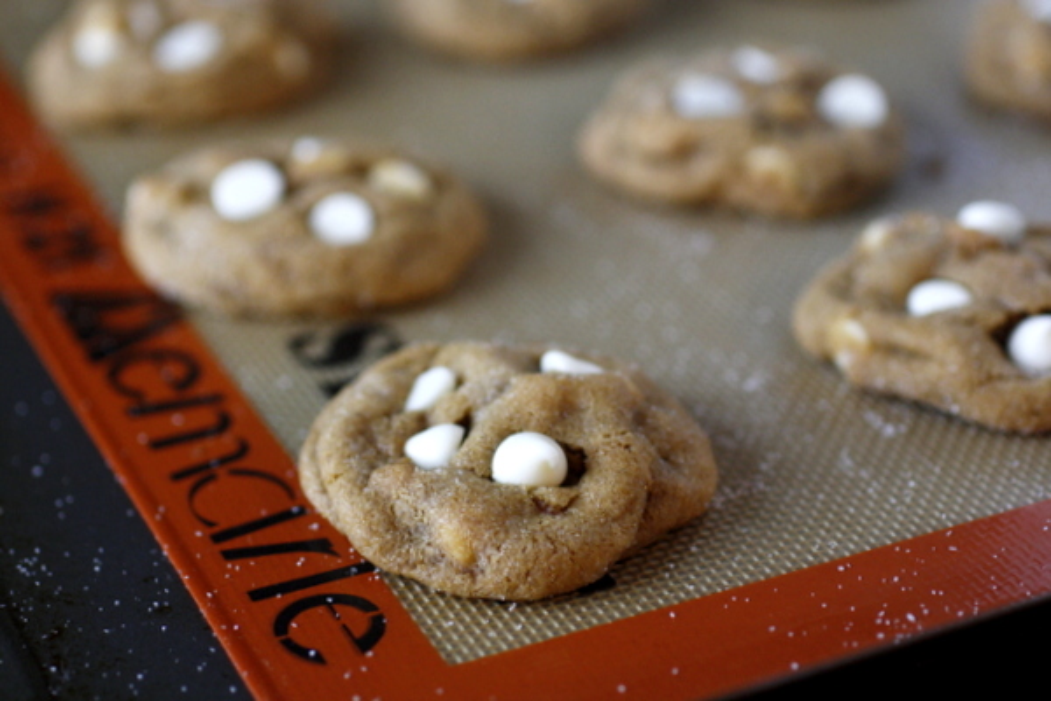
Input: Determine the distance from the white chocolate chip @ (529,461) to the baked cookie @ (503,468). Give it in centimetres.
Output: 0.4 centimetres
Input: distance from camera to the baked cookie @ (503,468)? Give it in centimetres.
Output: 26.6 centimetres
Input: From this vantage point, how far off is the white chocolate chip @ (529,461)? Give it in centimetres.
Output: 26.4 centimetres
Input: Which object lies further away from the lens, the spot at (948,530) or the spot at (687,193)?
Output: the spot at (687,193)
Input: what is distance of the spot at (519,233) to the camera
Give it in centimetres.
Output: 35.6 centimetres
Input: How much distance separates the camera from the spot at (966,374)? Give it in centimetres.
Output: 29.0 centimetres
Input: How far is the spot at (687,193) away from the spot at (948,530)? Give it in centimetres.
Output: 10.4 centimetres
Input: How far is the spot at (519,233) away from the spot at (966,374)? Give it in centimetres.
Output: 10.0 centimetres
